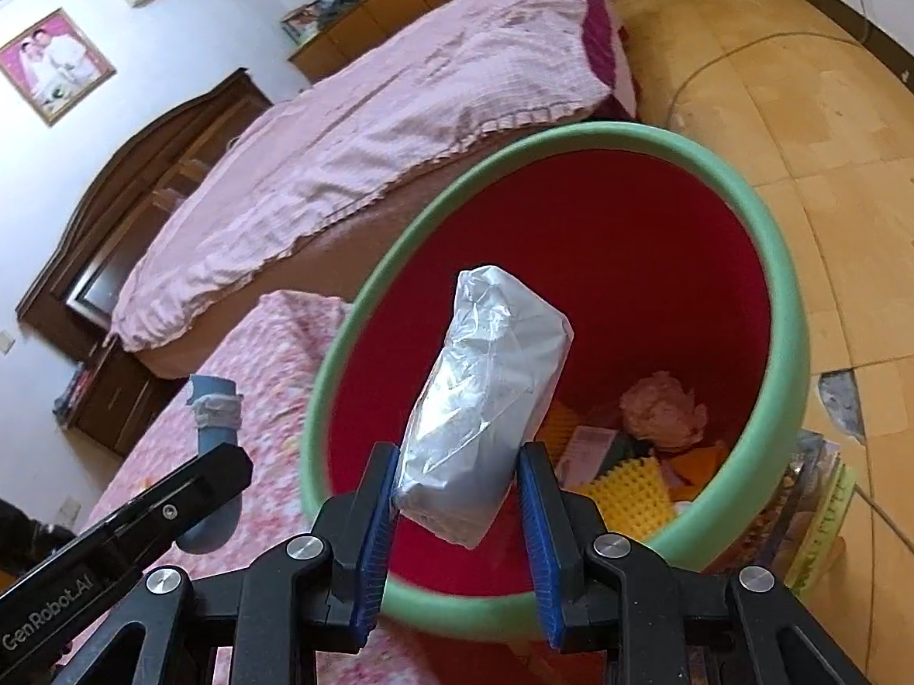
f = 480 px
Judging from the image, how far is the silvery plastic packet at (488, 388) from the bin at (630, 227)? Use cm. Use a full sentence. In the real scene, the silvery plastic packet at (488, 388) and the bin at (630, 227) are separated by 18.5 cm, point to point.
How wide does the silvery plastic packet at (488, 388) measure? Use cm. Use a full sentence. The silvery plastic packet at (488, 388) measures 3.1 cm across.
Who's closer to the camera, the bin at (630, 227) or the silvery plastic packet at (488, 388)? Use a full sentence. Comparing the bin at (630, 227) with the silvery plastic packet at (488, 388), the nearer to the camera is the silvery plastic packet.
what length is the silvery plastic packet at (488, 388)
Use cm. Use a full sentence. At its longest, the silvery plastic packet at (488, 388) measures roughly 6.8 cm.
